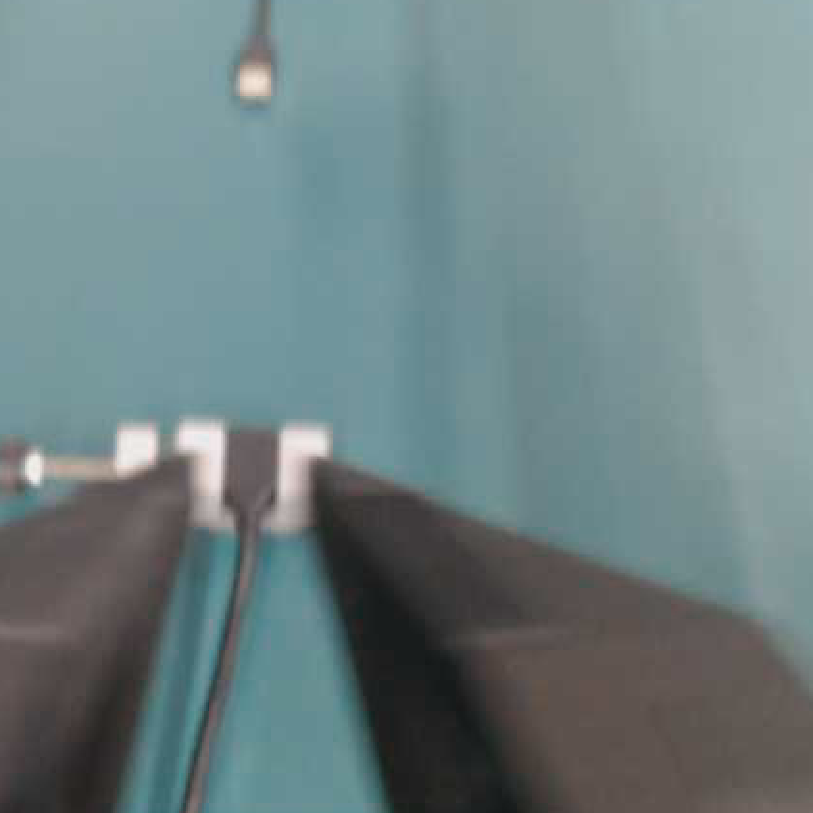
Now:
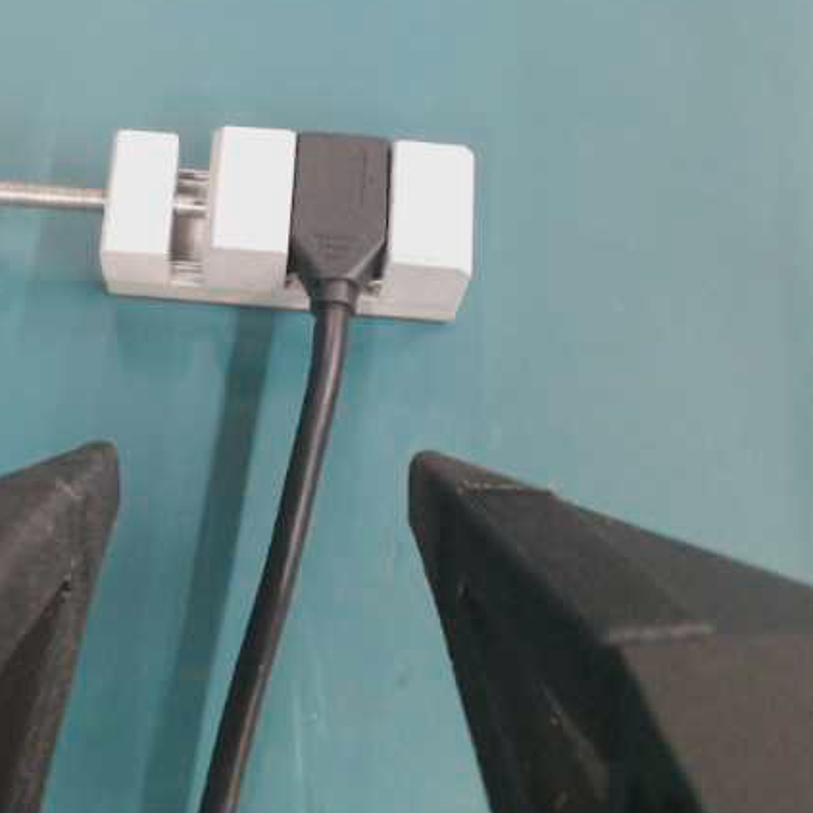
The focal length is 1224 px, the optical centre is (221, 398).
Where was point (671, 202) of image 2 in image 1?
[453, 461]
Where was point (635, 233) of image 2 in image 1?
[432, 480]
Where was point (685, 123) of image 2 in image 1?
[461, 413]
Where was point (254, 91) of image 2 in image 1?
[201, 401]
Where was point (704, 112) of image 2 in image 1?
[473, 406]
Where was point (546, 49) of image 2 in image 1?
[377, 371]
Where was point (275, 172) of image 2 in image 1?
[212, 449]
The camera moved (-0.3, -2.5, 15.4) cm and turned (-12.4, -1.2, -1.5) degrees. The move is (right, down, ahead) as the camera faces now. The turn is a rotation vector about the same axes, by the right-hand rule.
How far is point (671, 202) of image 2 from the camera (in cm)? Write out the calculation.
Same point in image 1: (453, 461)
Lens distortion: small
With the camera's turn undone = (453, 461) rotated by (12.4, 1.2, 1.5) degrees = (484, 200)
Disparity in x = 484 − 671 = -187 px
Pixels from centre = 484 − 221 = 263 px
Depth = (focal length × move right − pixels from centre × move ahead) ÷ disparity = (1224 × (-0.3) − 263 × 15.4) ÷ (-187) = (-367.2 − 4050.2) ÷ (-187) = -4417.4 ÷ (-187) = 23.6 cm
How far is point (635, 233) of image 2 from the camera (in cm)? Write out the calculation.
Same point in image 1: (432, 480)
Lens distortion: small
With the camera's turn undone = (432, 480) rotated by (12.4, 1.2, 1.5) degrees = (462, 219)
Disparity in x = 462 − 635 = -173 px
Pixels from centre = 462 − 221 = 241 px
Depth = (focal length × move right − pixels from centre × move ahead) ÷ disparity = (1224 × (-0.3) − 241 × 15.4) ÷ (-173) = (-367.2 − 3711.4) ÷ (-173) = -4078.6 ÷ (-173) = 23.6 cm
